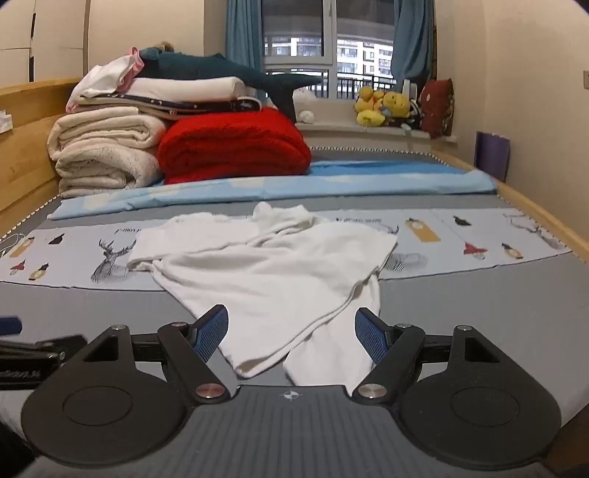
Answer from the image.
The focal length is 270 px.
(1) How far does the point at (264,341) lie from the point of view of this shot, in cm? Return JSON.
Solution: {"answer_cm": 37.0}
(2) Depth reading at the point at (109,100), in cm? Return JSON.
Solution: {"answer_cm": 84.1}
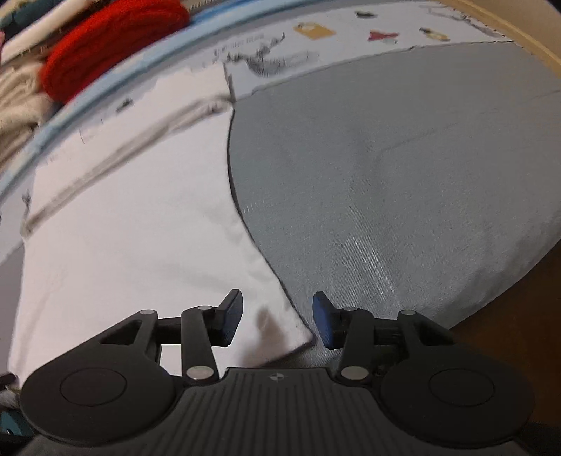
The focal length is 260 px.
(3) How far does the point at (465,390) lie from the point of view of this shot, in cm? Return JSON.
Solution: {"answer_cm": 4.2}
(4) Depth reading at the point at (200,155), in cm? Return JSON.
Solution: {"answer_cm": 33.8}
